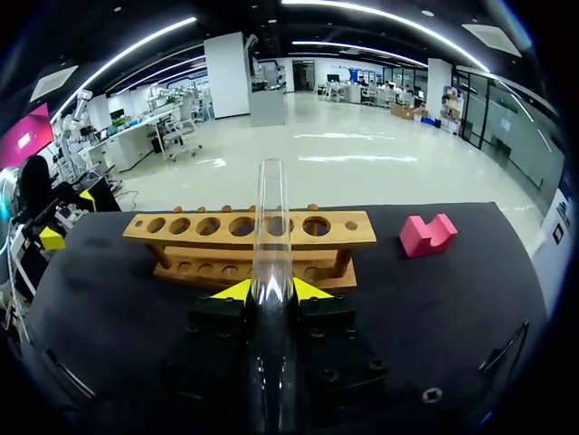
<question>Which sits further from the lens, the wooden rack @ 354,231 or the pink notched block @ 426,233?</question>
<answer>the pink notched block</answer>
